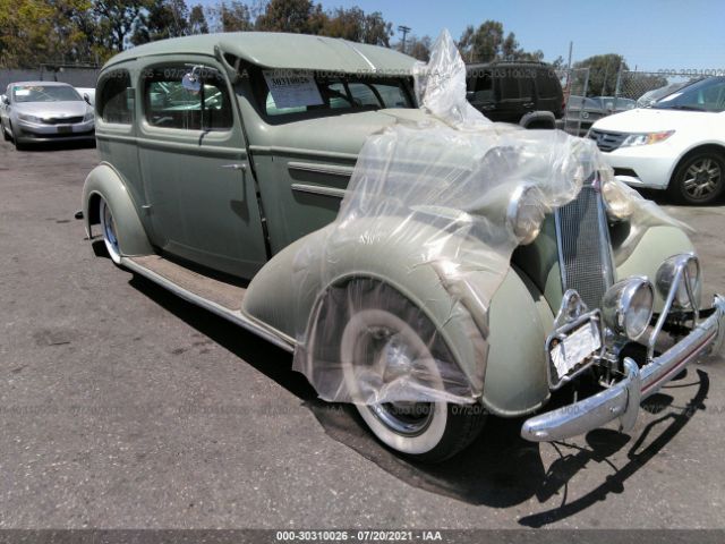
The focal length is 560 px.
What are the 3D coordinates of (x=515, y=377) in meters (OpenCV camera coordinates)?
(0.54, 0.38, 1.97)

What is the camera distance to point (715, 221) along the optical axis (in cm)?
647

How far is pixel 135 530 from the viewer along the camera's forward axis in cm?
207

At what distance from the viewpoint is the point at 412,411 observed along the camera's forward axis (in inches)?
93.7

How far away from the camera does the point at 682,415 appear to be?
277cm

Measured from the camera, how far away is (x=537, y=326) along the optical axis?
6.80ft

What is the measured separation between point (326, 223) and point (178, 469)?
1386 millimetres

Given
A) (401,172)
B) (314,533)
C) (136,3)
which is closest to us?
(314,533)

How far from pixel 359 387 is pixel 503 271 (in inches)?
33.3

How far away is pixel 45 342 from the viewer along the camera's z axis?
141 inches

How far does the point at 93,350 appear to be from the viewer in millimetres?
3479

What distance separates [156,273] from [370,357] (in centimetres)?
201

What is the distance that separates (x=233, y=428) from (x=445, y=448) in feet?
3.48

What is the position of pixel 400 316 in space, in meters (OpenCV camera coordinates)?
(0.15, 0.18, 2.19)

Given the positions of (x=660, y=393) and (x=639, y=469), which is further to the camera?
(x=660, y=393)

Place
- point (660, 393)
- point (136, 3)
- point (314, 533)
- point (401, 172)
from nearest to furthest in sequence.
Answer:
point (314, 533), point (401, 172), point (660, 393), point (136, 3)

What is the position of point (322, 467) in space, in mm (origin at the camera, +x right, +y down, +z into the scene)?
(-175, 849, 2414)

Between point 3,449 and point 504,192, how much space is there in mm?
2480

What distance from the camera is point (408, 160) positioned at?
2.48 metres

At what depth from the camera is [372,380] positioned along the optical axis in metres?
2.42

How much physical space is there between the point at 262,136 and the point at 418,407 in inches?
68.5

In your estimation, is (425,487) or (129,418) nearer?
(425,487)

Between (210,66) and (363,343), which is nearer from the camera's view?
(363,343)
